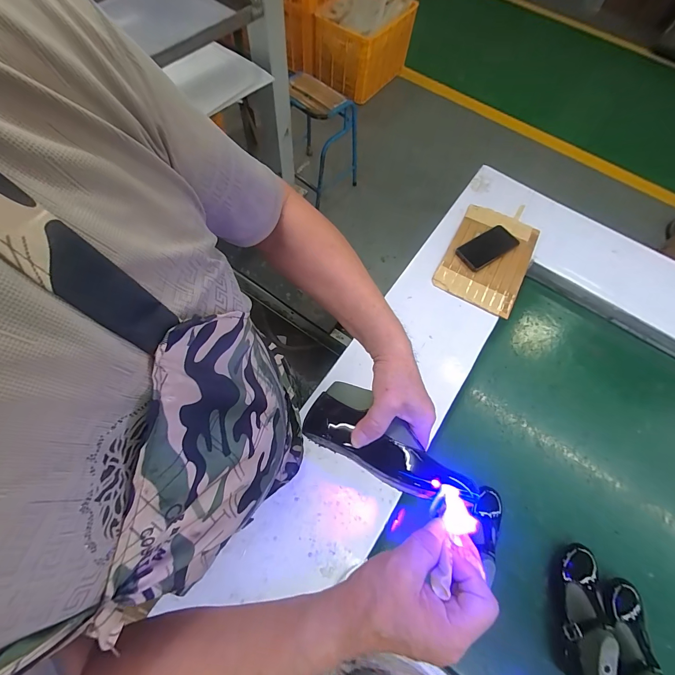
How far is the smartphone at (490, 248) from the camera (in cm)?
85.2
